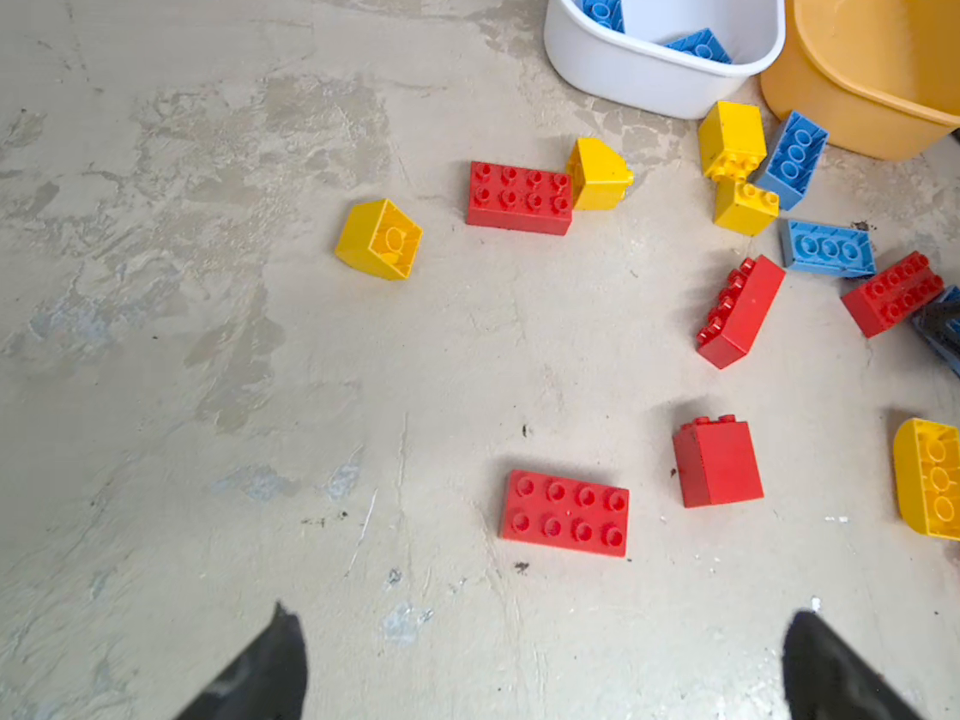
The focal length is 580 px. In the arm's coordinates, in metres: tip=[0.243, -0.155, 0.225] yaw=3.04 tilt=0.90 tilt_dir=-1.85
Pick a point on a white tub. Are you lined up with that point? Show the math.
White tub: at (643, 87)
Spot straight below the gripper: (447, 599)
Error right in the image ≈ 0.111 m
Error up in the image ≈ 0.291 m
Image right, in the arm's axes = (cos(yaw), sin(yaw)) = (cos(3.04), sin(3.04)) = (-0.995, 0.101)
Image up, in the arm's axes = (-sin(yaw), cos(yaw)) = (-0.101, -0.995)
Move = error right * image right + error up * image up = 0.111 * (-0.995, 0.101) + 0.291 * (-0.101, -0.995) = (-0.140, -0.278) m
New position = tip + move = (0.243, -0.155) + (-0.140, -0.278) = (0.103, -0.433) m
Length of the move = sqrt((-0.140)^2 + (-0.278)^2) = 0.311 m
Lined up (within 0.02 m)? 0.311 >= 0.02, so no
